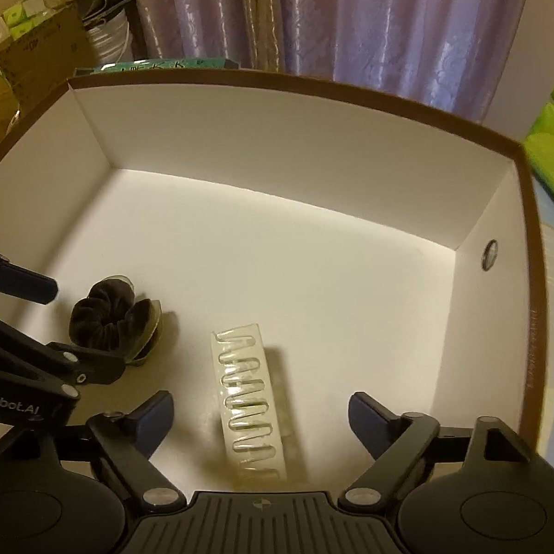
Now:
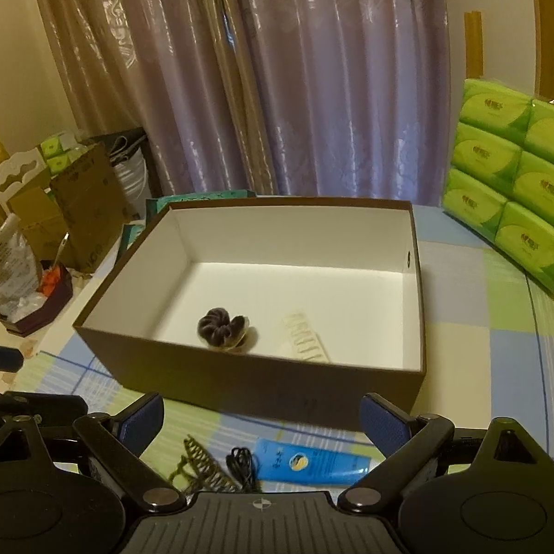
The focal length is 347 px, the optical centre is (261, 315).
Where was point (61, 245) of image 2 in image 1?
[10, 124]
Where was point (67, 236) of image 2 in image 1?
[17, 113]
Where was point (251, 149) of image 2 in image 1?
[259, 19]
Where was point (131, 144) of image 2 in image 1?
[111, 6]
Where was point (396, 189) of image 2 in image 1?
[429, 96]
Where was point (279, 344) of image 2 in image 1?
[213, 357]
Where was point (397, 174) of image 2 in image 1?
[434, 80]
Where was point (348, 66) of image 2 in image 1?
out of view
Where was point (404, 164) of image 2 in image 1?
[446, 72]
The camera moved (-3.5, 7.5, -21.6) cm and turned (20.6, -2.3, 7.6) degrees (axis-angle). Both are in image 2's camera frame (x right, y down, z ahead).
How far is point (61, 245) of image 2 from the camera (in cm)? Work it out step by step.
Same point in image 1: (10, 124)
Lens distortion: too large to triangulate
Estimated depth ~ 107.2 cm
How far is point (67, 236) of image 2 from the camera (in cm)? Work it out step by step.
Same point in image 1: (17, 113)
Lens distortion: too large to triangulate
Estimated depth ~ 107.5 cm
